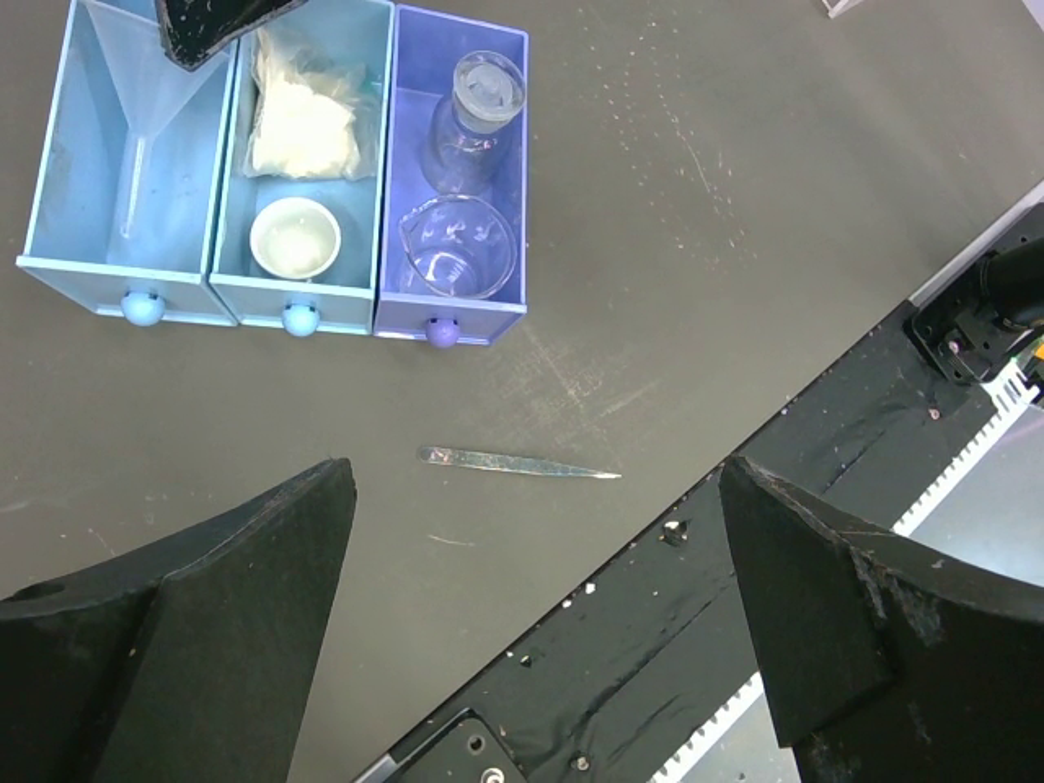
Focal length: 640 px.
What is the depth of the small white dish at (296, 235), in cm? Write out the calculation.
Actual size ~ 4.5 cm
Edges: (250, 238), (340, 238)
Size in pixels = 340 - 250 = 90 px
Distance = focal length * actual size / size in pixels = 640 * 4.5 / 90 = 32.0 cm
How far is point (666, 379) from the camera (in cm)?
42.7
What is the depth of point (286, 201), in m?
0.337
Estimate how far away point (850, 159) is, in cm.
50.3
